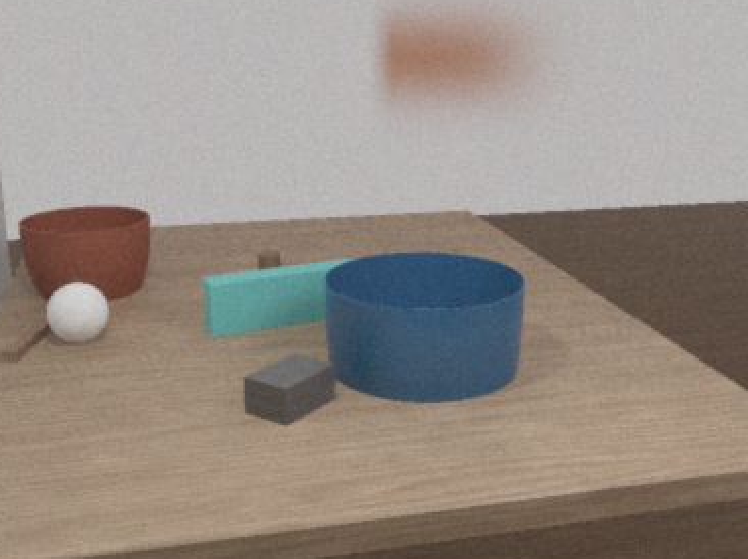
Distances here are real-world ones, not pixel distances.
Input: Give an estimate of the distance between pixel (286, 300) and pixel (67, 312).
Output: Roughly 24.3 cm.
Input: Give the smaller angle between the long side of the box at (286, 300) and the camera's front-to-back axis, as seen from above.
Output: Roughly 64°.
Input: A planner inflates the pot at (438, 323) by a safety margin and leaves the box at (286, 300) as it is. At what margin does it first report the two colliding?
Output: Roughly 7.4 cm.
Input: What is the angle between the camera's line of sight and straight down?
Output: Roughly 73°.
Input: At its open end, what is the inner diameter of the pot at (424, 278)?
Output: Roughly 20.5 cm.
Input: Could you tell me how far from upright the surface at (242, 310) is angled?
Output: Roughly 0°.
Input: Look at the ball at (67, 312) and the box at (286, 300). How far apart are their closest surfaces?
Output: Roughly 10.5 cm.
